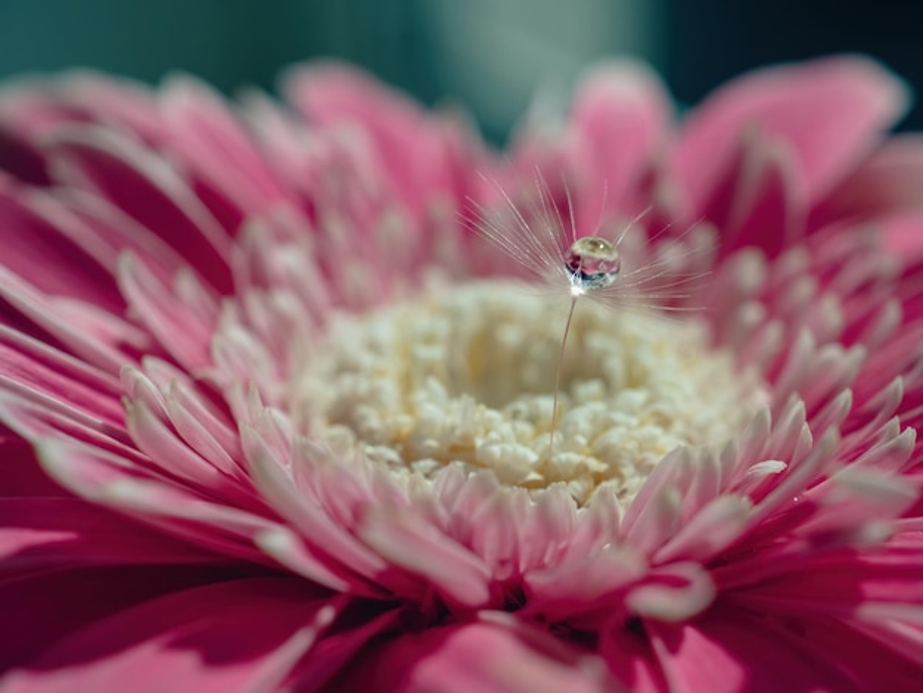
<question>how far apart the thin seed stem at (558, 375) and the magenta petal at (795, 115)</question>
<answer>1.5 inches</answer>
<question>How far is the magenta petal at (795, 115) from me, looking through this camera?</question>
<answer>4.4 inches</answer>
